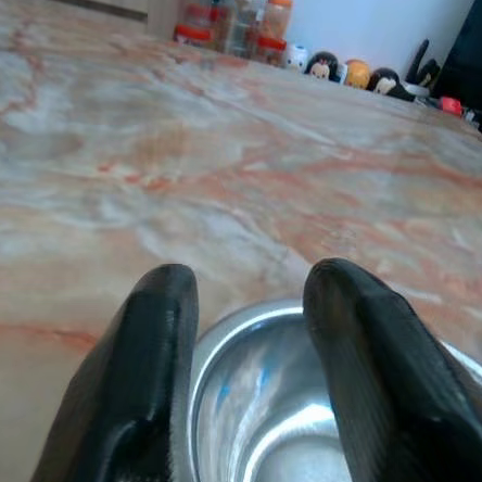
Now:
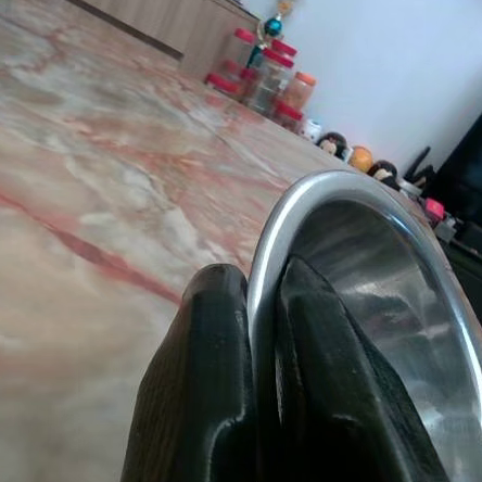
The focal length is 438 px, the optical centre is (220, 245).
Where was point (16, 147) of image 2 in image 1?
[77, 243]
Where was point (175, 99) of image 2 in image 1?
[181, 80]
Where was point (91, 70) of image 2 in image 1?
[81, 76]
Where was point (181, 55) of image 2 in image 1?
[145, 15]
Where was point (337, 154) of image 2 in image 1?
[331, 76]
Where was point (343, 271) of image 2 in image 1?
out of view
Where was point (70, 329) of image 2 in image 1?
out of view
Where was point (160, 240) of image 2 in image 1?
hidden
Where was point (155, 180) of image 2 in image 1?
[243, 217]
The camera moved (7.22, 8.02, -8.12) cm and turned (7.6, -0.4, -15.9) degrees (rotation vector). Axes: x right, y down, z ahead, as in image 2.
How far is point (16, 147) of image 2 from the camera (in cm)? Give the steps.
In image 1: (77, 243)
Lens distortion: small
With the camera's turn undone = (77, 243) rotated by (-7.6, 0.4, 15.9) degrees = (78, 262)
Disparity in y = 262 - 147 = 115 px
Pixels from centre = 262 - 245 = 17 px
Depth = (focal length * move down - pixels from centre * move ahead) / disparity = (438 * 8.02 - 17 * (-8.12)) / 115 = (3512.76 - (-138.04)) / 115 = 3650.8 / 115 = 31.7 cm
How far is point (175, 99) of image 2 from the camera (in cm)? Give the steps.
In image 1: (181, 80)
Lens distortion: small
With the camera's turn undone = (181, 80) rotated by (-7.6, 0.4, 15.9) degrees = (223, 139)
Disparity in x = 223 - 175 = 48 px
Pixels from centre = 223 - 220 = 3 px
Depth = (focal length * move right - pixels from centre * move ahead) / disparity = (438 * 7.22 - 3 * (-8.12)) / 48 = (3162.36 - (-24.36)) / 48 = 3186.72 / 48 = 66.4 cm
